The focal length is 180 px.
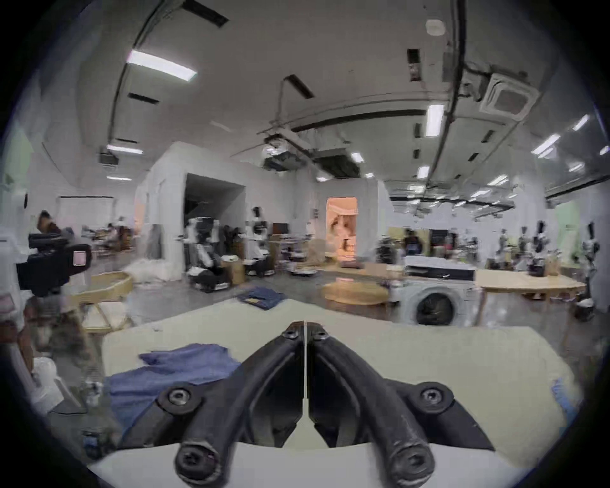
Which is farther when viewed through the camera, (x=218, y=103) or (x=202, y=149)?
(x=218, y=103)

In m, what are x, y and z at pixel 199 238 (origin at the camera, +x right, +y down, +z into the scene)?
(-1.843, -0.104, 2.821)

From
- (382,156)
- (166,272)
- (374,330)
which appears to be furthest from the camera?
(382,156)

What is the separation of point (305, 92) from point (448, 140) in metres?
5.767

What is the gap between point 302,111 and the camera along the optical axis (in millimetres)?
4951

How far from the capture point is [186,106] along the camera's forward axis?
384.5 centimetres

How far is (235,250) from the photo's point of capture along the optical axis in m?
4.967

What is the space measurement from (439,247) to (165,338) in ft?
7.068

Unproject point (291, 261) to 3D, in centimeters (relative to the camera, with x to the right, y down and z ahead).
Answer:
(-35.0, 43.6, 453.7)

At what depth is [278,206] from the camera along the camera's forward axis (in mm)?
6112

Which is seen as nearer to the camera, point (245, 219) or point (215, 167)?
point (215, 167)

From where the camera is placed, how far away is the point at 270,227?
18.354 feet

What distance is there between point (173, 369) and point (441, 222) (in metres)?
9.301

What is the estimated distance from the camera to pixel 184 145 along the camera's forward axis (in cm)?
322.8

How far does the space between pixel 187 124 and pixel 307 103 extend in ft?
14.074

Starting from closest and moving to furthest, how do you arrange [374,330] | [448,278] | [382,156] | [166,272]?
[374,330] < [448,278] < [166,272] < [382,156]

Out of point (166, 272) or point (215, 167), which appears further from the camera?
point (215, 167)

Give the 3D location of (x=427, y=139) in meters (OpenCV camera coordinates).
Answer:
(4.992, -4.257, 5.445)

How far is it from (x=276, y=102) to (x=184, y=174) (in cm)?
357.9

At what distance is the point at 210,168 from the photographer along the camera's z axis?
12.917 feet

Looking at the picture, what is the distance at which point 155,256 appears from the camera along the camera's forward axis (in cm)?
321.3

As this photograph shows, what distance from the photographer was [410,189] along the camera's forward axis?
7.733 m

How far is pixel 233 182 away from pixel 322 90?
3694 mm
